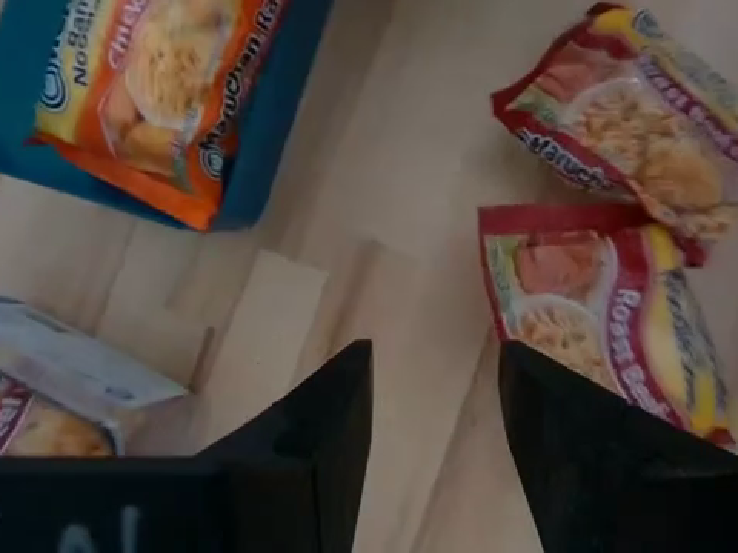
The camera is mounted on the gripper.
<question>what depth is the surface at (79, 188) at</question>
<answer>24 cm or so.</answer>
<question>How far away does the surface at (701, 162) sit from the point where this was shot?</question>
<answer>It's about 21 cm away.</answer>
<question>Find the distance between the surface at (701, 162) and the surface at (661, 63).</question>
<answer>I get 5 cm.</answer>
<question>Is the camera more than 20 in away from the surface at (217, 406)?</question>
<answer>No.</answer>
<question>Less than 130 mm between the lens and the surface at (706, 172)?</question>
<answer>No.</answer>
